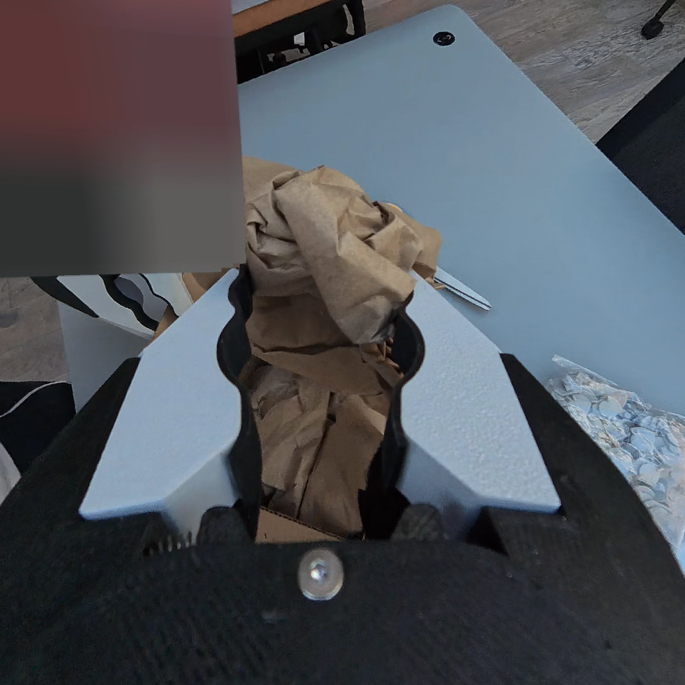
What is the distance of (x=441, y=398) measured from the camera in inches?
3.26

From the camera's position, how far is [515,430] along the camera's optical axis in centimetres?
7.7

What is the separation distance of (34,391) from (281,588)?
541 millimetres

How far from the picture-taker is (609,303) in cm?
46.5

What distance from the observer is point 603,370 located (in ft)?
1.46

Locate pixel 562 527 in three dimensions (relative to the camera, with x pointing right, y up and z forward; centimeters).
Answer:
(3.3, -2.7, 6.4)

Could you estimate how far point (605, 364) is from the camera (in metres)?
0.45

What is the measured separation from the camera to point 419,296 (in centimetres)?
11.3

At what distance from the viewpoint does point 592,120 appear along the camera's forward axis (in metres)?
1.46

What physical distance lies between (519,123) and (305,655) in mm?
667

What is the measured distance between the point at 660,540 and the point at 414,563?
3.8 centimetres

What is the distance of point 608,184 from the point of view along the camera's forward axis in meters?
0.51

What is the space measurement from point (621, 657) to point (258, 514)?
0.891 ft

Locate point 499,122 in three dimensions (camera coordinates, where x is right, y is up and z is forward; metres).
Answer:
(0.229, 0.327, 0.549)

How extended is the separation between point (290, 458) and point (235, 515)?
259 millimetres

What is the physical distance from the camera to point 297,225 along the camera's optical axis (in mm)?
115

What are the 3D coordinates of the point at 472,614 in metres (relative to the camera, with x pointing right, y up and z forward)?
(0.015, -0.032, 0.051)
